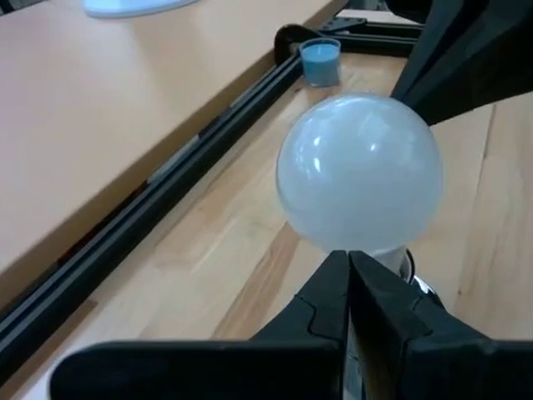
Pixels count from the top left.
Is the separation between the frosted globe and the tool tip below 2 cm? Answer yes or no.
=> No
